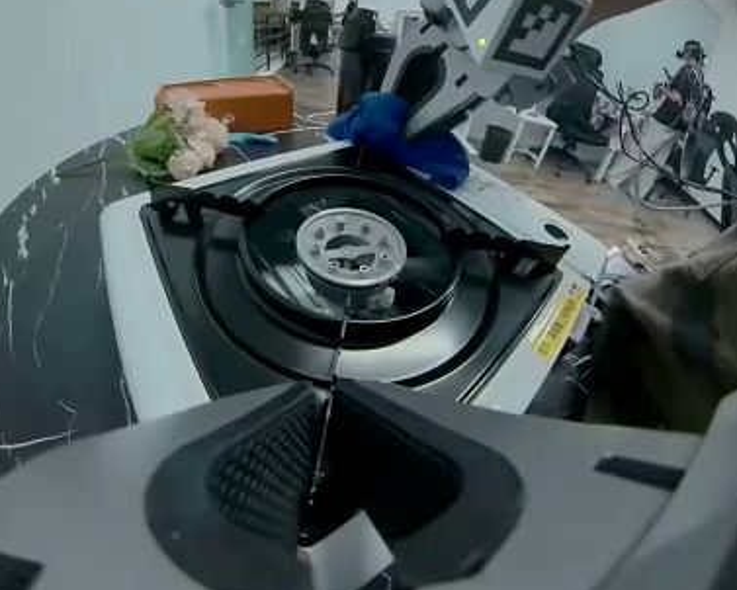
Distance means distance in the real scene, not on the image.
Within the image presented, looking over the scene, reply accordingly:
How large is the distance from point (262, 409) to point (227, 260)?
8.4 cm

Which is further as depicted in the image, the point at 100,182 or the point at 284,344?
the point at 100,182

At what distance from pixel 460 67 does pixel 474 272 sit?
6.02 inches

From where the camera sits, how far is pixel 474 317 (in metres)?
0.16

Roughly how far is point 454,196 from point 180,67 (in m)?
1.65

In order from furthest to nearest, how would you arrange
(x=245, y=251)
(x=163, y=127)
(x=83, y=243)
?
(x=163, y=127), (x=83, y=243), (x=245, y=251)

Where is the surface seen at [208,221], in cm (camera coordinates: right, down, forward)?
(-9.8, -4.2, 15.9)

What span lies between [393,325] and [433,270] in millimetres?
42

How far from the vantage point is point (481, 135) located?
7.923ft

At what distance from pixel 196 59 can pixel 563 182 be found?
3.00 metres

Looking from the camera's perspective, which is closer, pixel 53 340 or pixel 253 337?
pixel 253 337

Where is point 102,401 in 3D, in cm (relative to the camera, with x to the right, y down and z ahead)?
(-18.0, 8.6, 15.9)

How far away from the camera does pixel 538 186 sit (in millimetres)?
2188

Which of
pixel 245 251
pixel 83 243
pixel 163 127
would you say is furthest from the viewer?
pixel 163 127

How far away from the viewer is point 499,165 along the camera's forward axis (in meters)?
2.34

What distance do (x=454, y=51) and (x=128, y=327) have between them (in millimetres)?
278

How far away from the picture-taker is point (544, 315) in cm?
17.3

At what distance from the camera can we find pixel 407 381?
0.466ft

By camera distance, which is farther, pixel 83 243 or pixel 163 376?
pixel 83 243

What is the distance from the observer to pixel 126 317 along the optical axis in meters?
0.11

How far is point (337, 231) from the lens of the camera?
158mm

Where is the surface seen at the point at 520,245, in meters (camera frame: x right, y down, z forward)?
(0.097, -0.028, 0.179)

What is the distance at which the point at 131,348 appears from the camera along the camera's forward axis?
0.11m
